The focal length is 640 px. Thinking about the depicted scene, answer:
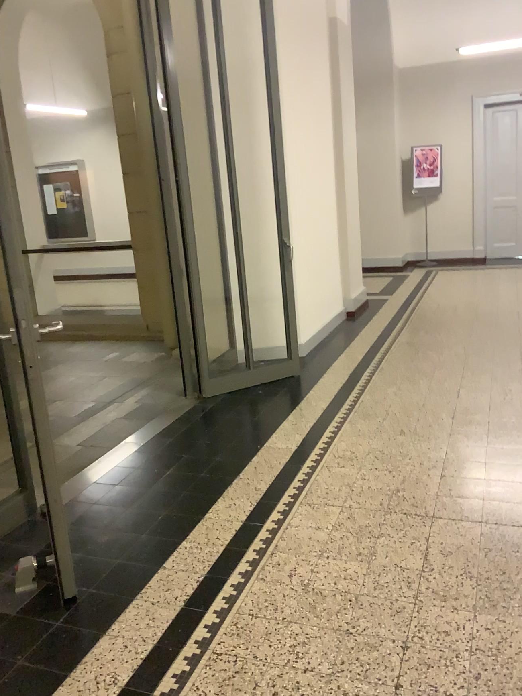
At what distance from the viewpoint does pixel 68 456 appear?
3754mm

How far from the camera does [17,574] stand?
8.41 ft

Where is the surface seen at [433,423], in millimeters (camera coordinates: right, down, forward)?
(1023, 449, 3825)

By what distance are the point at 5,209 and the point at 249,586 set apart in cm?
197

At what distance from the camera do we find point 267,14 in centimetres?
435

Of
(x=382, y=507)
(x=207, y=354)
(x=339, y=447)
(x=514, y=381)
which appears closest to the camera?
(x=382, y=507)

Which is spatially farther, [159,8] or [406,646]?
[159,8]

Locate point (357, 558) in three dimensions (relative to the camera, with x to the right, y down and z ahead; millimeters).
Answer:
(383, 833, 2561)

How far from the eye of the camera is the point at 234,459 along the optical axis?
3605 millimetres

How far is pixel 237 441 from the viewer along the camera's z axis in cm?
384

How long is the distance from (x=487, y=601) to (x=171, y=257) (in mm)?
3008

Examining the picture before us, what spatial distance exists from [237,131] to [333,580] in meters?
3.17

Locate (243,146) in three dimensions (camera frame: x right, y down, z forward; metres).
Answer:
(-0.12, -1.43, 4.51)

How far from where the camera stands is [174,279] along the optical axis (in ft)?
14.8

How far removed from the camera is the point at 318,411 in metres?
4.17

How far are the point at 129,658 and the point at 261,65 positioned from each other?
381cm

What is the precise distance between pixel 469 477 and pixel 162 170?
272 cm

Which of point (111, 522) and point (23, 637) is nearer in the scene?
point (23, 637)

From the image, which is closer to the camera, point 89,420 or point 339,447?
point 339,447

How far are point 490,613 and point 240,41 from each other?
12.4 feet

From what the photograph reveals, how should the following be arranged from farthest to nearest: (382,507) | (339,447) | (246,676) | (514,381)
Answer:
(514,381) → (339,447) → (382,507) → (246,676)

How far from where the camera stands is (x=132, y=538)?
2849 millimetres

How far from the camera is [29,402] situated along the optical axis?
7.38 feet
